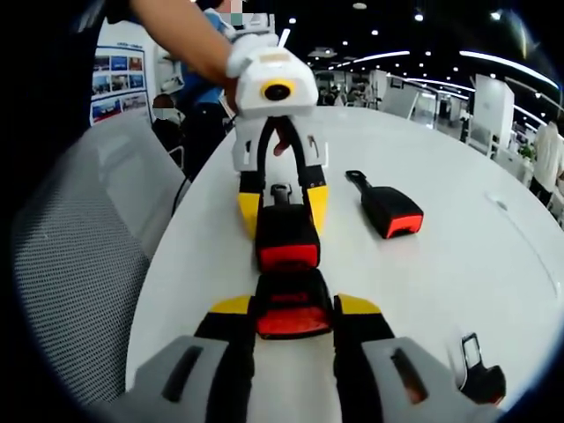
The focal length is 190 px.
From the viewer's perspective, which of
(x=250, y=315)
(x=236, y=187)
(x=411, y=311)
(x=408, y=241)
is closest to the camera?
(x=250, y=315)

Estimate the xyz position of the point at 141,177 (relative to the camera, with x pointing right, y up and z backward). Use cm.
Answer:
(-23.9, 6.2, -22.5)

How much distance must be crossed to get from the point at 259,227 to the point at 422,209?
0.213 meters

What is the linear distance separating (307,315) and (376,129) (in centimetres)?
70.9

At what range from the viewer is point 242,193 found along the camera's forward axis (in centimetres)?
17.7

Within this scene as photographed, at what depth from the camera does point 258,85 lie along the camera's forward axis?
0.125 m

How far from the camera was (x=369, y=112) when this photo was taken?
111.6 cm

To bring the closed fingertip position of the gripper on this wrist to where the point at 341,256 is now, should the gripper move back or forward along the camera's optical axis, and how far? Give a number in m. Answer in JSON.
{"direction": "forward", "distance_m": 0.036}

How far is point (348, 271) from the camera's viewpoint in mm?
147

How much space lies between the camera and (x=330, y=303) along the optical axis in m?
0.107

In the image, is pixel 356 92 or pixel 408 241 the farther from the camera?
pixel 356 92

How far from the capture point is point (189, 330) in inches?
4.25

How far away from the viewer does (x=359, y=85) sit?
455.1 cm

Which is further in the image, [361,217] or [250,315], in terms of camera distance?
[361,217]

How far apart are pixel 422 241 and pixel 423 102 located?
6.575 meters

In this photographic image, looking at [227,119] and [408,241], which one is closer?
[408,241]

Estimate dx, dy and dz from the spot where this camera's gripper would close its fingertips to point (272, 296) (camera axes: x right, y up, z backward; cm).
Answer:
(-1.4, 1.2, 1.8)

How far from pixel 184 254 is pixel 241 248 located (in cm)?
6.5

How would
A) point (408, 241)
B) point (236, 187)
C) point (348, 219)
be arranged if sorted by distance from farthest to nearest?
point (236, 187) → point (348, 219) → point (408, 241)

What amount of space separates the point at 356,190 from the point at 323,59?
22.521ft

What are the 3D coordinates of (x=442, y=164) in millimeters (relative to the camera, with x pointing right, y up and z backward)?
(392, 132, -342)

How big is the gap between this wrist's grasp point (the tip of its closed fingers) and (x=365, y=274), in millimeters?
64

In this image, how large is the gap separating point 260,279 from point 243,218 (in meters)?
0.109

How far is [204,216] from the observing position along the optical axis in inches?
8.85

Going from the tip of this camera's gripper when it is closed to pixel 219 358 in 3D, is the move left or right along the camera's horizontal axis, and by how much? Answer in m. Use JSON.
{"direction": "left", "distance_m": 0.029}

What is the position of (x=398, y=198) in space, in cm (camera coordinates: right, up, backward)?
(11.9, 1.9, -17.7)

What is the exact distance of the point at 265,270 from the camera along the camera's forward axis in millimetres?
135
